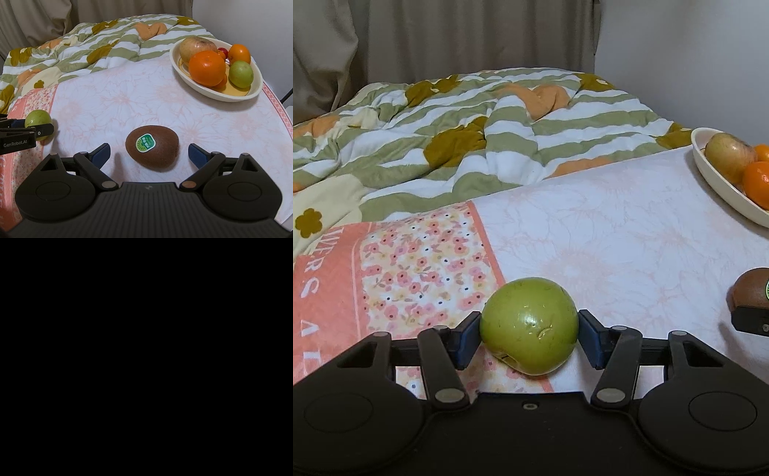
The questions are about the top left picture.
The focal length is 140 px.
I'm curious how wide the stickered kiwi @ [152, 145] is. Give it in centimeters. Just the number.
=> 6.1
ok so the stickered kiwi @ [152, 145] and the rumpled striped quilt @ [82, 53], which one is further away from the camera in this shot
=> rumpled striped quilt
